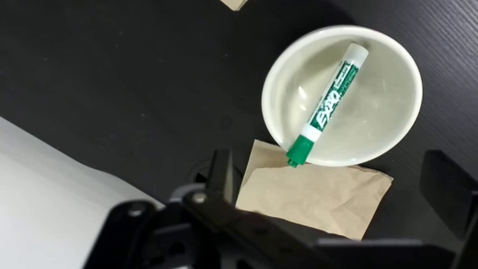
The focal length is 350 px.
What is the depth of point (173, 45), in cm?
33.3
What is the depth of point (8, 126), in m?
0.491
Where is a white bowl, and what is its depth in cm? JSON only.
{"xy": [376, 111], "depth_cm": 33.1}
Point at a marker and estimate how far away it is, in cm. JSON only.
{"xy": [355, 55], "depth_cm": 29.5}
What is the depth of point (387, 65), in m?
0.297
